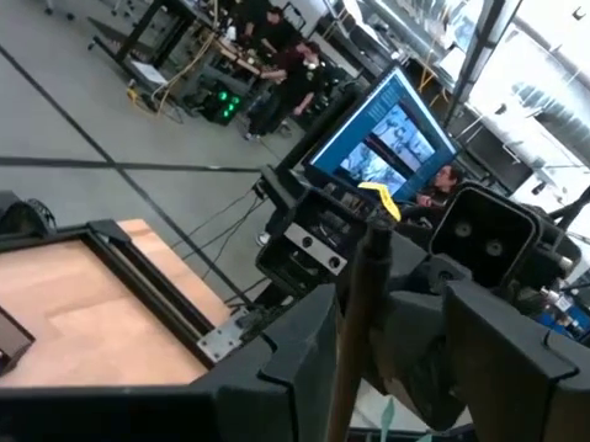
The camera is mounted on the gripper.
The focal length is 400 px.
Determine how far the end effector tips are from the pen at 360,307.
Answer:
around 0.009 meters
